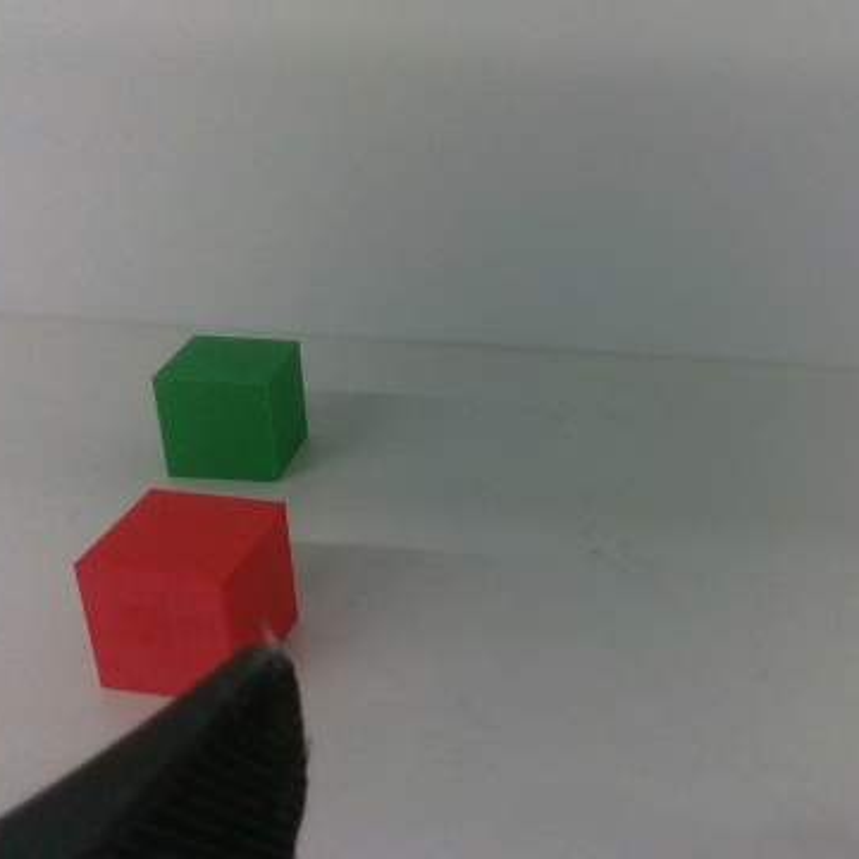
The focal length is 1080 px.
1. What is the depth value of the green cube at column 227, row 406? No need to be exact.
49 cm
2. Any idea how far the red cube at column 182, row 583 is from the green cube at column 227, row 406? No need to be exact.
16 cm
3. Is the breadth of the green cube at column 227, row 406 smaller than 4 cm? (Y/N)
N
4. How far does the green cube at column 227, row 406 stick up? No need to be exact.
5 cm
